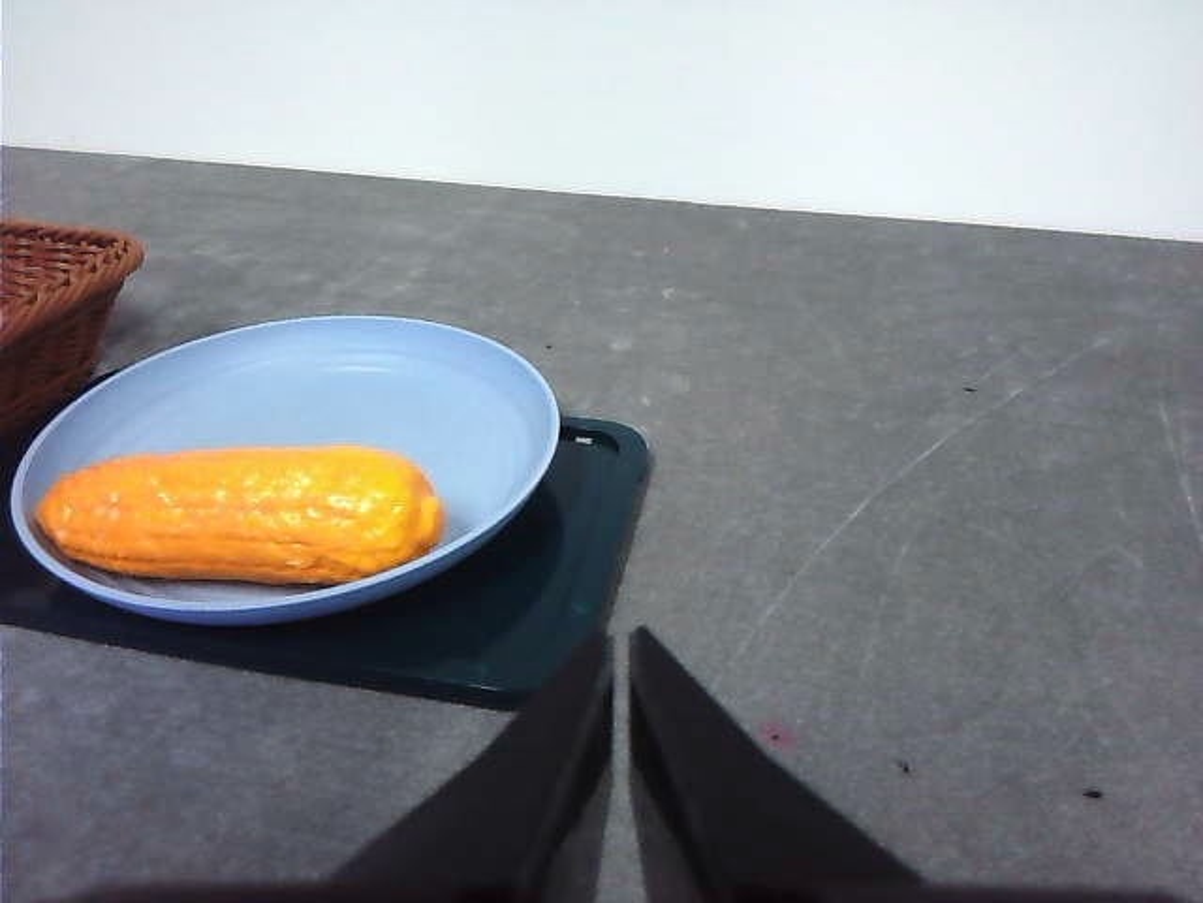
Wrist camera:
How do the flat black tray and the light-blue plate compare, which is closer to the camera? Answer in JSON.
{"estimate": "flat black tray"}
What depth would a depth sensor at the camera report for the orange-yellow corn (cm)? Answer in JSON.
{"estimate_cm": 27.8}
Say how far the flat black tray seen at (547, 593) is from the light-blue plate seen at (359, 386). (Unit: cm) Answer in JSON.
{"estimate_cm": 16.6}
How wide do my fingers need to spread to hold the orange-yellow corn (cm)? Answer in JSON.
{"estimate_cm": 4.5}
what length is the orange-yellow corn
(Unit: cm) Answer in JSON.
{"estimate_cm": 13.8}
